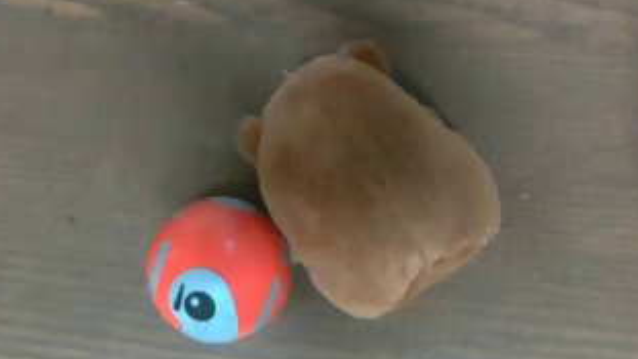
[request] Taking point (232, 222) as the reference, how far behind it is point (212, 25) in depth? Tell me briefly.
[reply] Looks like 0.075 meters.
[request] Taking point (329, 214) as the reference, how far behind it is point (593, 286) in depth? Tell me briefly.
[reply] Looks like 0.072 meters.
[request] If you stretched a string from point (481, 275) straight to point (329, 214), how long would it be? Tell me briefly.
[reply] Close to 0.108 meters.
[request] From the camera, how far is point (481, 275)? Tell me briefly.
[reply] 0.309 meters from the camera.
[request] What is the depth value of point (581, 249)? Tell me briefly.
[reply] Point (581, 249) sits about 0.313 meters away.
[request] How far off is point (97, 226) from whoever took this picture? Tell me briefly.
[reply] It's roughly 0.312 meters from the lens.
